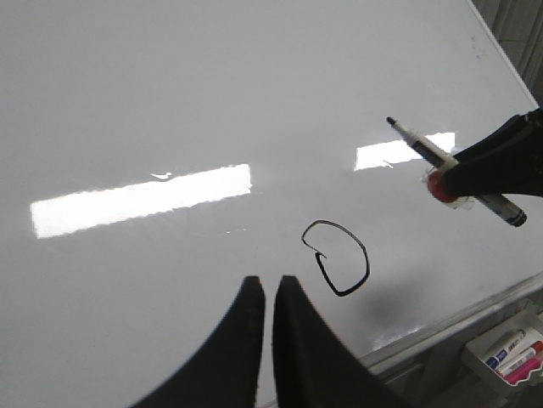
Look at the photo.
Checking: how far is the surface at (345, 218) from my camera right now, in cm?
~47.1 cm
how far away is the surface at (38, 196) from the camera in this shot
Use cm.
~33.2 cm
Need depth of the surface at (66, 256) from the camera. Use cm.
~32.3 cm
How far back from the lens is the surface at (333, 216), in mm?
~465 mm
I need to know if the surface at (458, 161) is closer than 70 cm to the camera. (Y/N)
Y
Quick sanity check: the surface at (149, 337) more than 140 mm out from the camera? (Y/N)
Y
